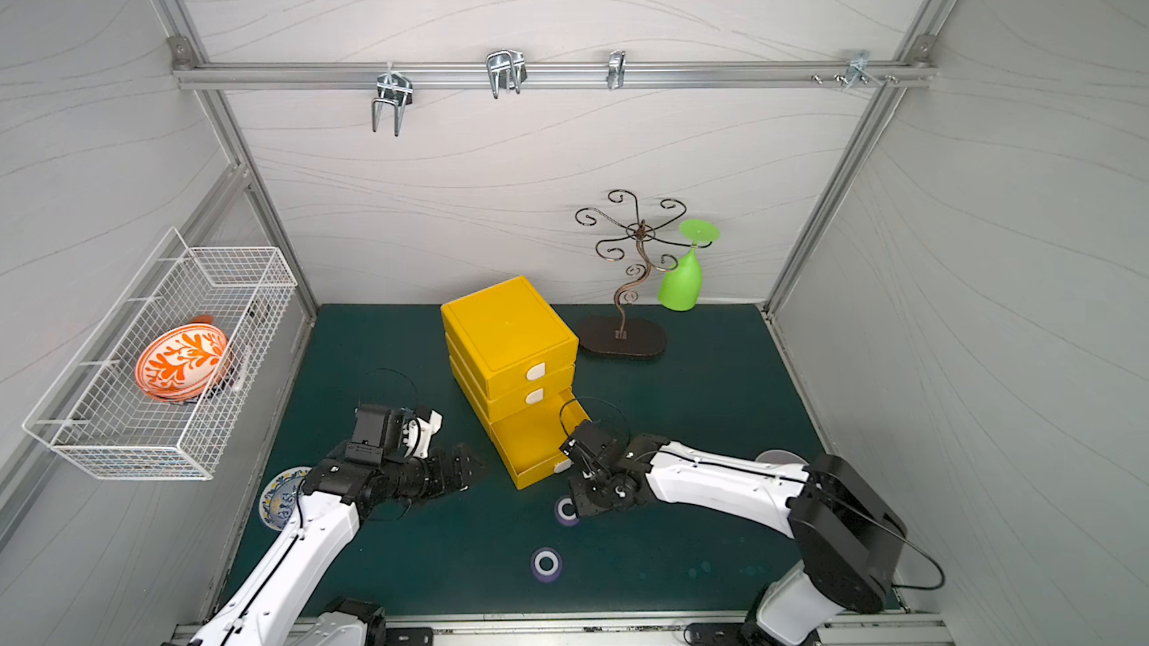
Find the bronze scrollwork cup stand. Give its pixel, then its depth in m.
(621, 335), 1.161 m
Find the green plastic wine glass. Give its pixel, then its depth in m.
(679, 283), 0.962 m
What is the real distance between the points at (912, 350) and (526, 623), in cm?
79.8
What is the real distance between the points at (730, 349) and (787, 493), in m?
0.721
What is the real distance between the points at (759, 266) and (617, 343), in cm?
40.3
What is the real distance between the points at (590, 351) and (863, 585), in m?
0.745
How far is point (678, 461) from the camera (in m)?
0.591
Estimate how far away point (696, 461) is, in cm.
57.4
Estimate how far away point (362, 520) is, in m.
0.566
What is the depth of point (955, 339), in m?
0.753
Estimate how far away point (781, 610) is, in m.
0.599
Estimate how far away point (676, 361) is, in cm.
113.8
